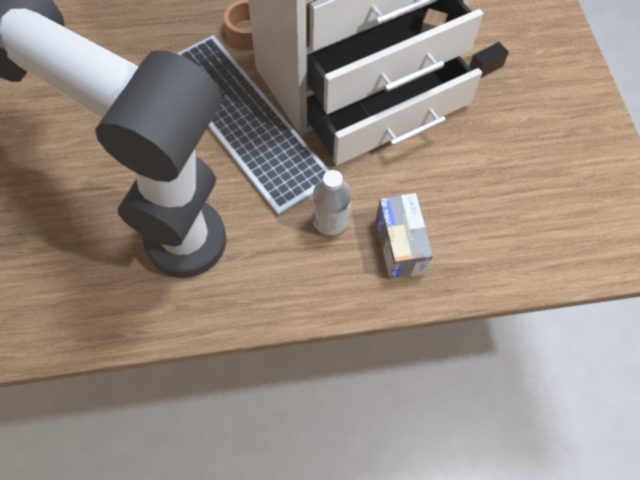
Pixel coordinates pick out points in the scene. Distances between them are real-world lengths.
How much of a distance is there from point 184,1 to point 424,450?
4.434 ft

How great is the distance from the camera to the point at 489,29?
4.437 feet

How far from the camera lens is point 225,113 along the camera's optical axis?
4.015 ft

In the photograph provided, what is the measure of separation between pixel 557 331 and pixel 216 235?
1.31 metres

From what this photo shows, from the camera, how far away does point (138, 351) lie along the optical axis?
1.03 m

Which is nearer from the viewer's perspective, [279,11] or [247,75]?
[279,11]

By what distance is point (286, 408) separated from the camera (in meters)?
1.85

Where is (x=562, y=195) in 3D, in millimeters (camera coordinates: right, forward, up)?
(455, 1172, 83)

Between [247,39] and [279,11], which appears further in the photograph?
[247,39]

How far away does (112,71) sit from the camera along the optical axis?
77.7 cm

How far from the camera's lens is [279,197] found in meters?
1.14

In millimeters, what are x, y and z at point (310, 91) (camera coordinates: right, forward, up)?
(-17, 1122, 267)

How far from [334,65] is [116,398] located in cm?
123.9

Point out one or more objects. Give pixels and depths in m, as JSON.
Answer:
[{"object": "keyboard", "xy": [257, 132], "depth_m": 1.205}, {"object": "box", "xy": [403, 236], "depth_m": 1.042}]

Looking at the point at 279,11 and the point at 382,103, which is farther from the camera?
the point at 382,103

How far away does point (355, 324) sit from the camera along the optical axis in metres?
1.05

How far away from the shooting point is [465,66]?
3.904 feet

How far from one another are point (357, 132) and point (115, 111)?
0.50 metres
